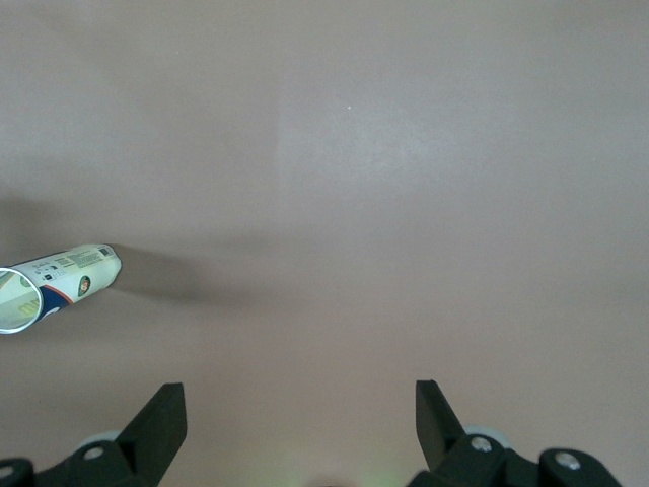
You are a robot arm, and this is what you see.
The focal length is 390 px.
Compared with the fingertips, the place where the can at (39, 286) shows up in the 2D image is higher.
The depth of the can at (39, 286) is 0.427 m.
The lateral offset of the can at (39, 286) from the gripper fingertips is 0.303 m left.
